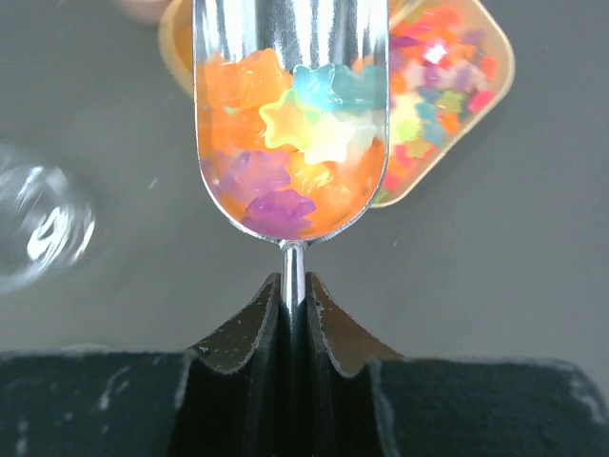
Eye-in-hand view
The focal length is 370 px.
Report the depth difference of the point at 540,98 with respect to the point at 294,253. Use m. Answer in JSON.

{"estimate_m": 0.235}

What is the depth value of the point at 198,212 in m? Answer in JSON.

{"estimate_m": 0.294}

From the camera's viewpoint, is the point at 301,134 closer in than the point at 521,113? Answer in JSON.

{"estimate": true}

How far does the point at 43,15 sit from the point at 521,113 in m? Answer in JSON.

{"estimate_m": 0.410}

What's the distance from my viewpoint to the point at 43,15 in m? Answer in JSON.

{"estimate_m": 0.272}

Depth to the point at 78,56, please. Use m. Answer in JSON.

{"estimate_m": 0.277}

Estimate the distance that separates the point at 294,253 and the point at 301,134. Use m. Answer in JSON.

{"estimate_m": 0.037}

